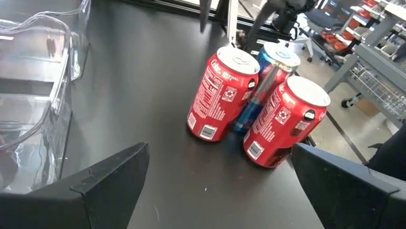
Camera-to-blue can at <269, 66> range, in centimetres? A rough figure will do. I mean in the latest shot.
about 26 cm
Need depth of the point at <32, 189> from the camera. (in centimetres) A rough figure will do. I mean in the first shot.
about 20 cm
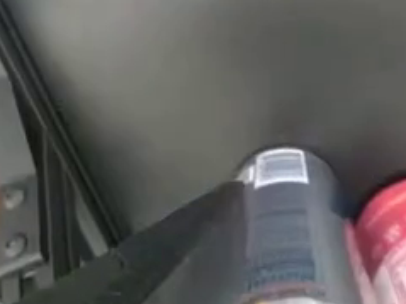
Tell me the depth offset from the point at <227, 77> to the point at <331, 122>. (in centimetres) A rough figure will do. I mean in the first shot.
about 176 cm
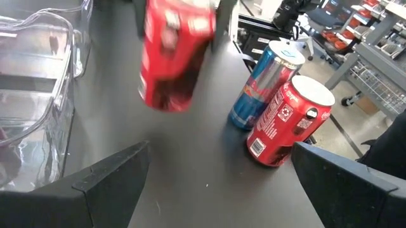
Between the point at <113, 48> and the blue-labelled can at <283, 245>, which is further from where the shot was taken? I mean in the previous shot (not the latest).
the point at <113, 48>
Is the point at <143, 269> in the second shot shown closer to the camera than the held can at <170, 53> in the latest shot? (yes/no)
yes
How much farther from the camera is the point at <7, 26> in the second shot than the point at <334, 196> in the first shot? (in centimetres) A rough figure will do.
17 cm
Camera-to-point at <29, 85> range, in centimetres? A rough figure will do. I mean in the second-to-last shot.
about 25 cm
